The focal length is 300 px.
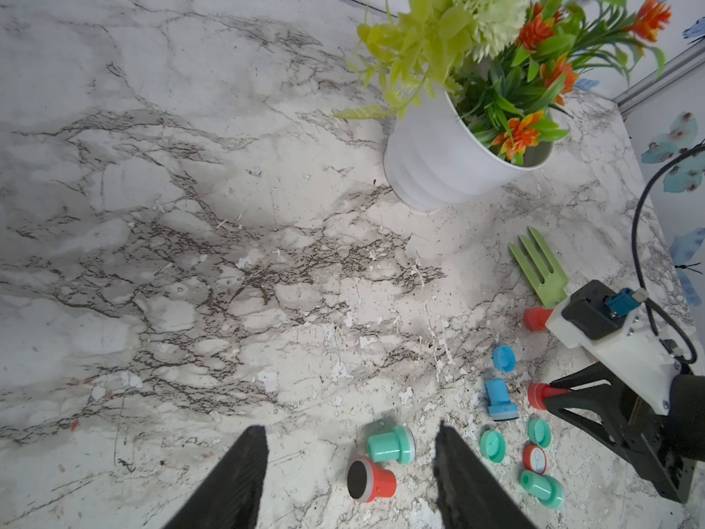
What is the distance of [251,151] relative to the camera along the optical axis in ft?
0.876

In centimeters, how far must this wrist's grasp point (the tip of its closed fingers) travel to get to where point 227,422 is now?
15.4

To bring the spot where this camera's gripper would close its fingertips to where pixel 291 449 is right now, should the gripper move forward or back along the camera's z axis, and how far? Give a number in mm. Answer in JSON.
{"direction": "forward", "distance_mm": 126}

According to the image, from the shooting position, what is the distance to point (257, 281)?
24.1 centimetres

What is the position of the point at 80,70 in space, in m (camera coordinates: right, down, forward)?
(-0.208, -0.139, 0.225)

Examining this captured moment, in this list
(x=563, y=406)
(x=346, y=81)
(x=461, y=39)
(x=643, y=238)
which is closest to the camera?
(x=461, y=39)

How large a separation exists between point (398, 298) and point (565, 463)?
0.267 metres

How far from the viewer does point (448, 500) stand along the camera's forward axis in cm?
7.5

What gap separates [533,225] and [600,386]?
22.1 centimetres

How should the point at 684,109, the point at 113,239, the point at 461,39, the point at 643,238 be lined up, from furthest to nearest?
1. the point at 684,109
2. the point at 643,238
3. the point at 113,239
4. the point at 461,39

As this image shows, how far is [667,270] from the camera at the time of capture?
55.1 cm

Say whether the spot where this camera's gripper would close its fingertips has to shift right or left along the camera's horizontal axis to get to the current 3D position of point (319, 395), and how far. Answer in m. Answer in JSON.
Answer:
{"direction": "left", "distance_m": 0.026}

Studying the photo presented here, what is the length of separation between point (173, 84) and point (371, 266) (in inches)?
8.99

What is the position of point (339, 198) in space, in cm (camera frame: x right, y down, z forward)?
(-1.2, -6.1, 29.4)

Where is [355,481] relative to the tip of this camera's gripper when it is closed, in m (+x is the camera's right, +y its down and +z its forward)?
(0.004, 0.101, 0.127)

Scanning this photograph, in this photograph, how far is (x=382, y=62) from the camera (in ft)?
0.566

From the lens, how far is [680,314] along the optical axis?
0.532 meters

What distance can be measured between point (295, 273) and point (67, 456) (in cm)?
17.7

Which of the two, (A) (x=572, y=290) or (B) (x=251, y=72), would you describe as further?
(A) (x=572, y=290)

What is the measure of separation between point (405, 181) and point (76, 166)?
0.263 metres

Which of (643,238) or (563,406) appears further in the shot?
(643,238)

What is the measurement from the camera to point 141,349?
19.8cm

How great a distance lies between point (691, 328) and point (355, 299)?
0.660 meters

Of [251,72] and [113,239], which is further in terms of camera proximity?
[251,72]

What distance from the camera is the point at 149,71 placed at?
0.810 ft

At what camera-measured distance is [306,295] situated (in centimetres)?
25.5

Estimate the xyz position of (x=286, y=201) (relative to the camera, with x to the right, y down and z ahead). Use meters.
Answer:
(-0.060, -0.053, 0.269)
